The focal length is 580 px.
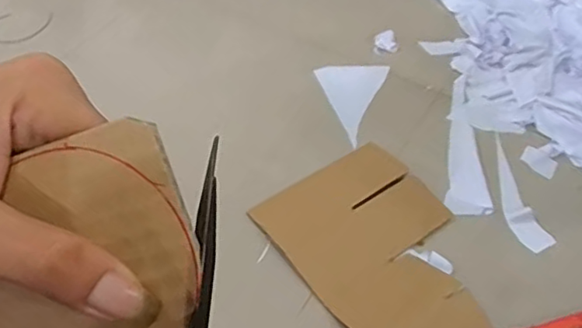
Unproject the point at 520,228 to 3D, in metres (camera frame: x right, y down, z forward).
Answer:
(0.329, 0.094, 0.850)

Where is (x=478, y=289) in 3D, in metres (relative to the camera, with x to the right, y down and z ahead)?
(0.248, 0.167, 0.781)

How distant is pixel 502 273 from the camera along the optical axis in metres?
0.814

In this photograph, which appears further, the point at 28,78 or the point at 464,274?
the point at 464,274

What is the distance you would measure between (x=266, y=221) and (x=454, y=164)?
1.058ft

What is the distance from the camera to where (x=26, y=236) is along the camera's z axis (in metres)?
0.166

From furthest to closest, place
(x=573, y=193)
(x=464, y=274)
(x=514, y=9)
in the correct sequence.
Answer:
(x=514, y=9), (x=573, y=193), (x=464, y=274)

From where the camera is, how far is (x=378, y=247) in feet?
2.603

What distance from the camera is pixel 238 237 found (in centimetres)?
78.9

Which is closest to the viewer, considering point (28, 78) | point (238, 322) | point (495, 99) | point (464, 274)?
point (28, 78)

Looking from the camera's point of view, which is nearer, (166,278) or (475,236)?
(166,278)

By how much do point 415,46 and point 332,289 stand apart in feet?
1.838

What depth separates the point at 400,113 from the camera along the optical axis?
3.214 ft

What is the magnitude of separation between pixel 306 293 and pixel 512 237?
31.7 centimetres

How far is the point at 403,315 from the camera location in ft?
2.377

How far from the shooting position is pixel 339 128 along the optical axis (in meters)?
0.958

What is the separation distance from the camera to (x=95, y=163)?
182 millimetres

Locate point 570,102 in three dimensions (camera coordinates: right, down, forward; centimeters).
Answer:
(46.6, -10.1, 99.1)

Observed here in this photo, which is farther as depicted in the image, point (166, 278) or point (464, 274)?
point (464, 274)

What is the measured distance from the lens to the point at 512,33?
3.604ft

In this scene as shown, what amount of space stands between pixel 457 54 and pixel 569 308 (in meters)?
0.506

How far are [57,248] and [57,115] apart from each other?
0.147 feet

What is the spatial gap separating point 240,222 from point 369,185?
20.0 centimetres
